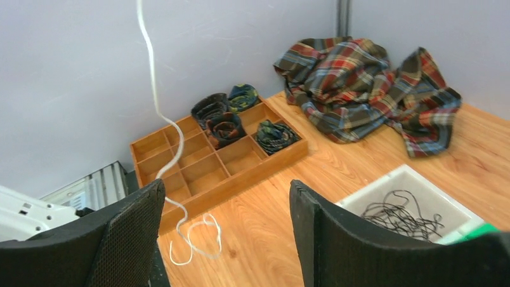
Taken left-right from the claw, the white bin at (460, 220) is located 297 mm right.
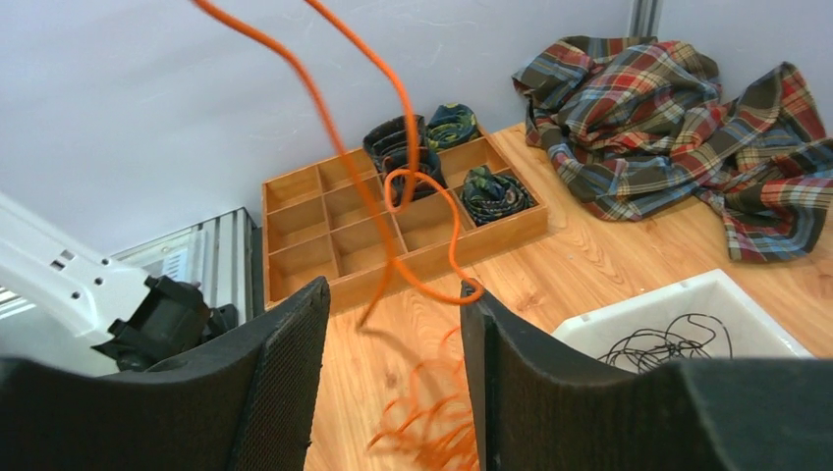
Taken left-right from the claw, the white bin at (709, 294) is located 259 mm right.
